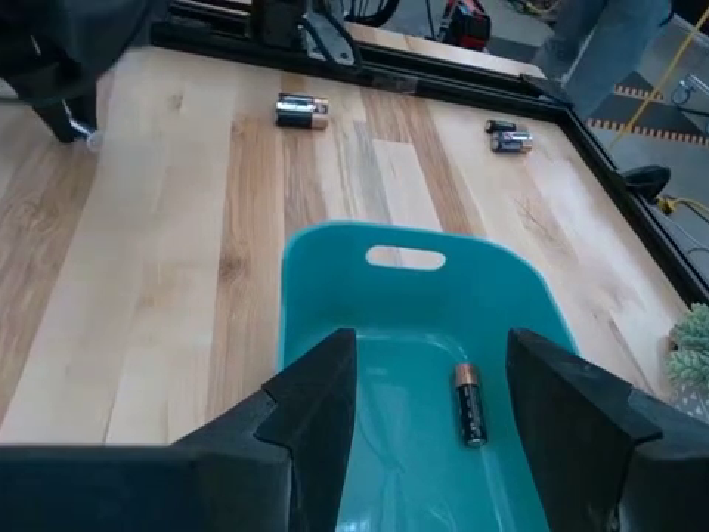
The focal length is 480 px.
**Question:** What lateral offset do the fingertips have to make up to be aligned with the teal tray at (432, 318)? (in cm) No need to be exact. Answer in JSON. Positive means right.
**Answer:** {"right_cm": 2}

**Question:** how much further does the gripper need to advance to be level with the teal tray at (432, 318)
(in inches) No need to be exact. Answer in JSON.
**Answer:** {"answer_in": 7}

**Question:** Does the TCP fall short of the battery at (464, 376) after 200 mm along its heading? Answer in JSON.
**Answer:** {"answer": false}

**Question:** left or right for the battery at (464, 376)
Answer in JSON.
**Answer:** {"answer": "right"}

